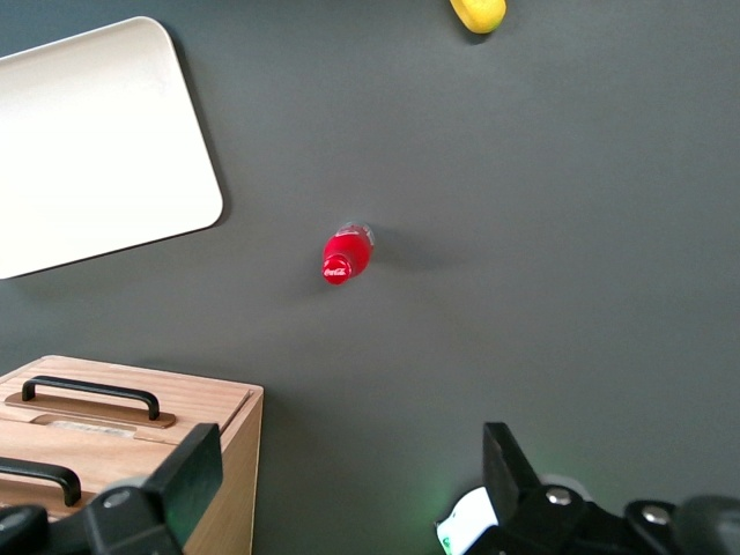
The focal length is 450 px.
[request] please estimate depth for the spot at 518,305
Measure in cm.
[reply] 61.7 centimeters
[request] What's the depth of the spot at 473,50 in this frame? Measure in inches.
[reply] 21.3 inches
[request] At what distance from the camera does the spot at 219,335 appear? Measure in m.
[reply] 0.642 meters
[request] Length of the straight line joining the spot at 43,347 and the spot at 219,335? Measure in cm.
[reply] 26.9 centimeters
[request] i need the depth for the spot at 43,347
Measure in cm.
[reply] 65.6 centimeters
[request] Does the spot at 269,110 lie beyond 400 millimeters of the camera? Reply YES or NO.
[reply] YES
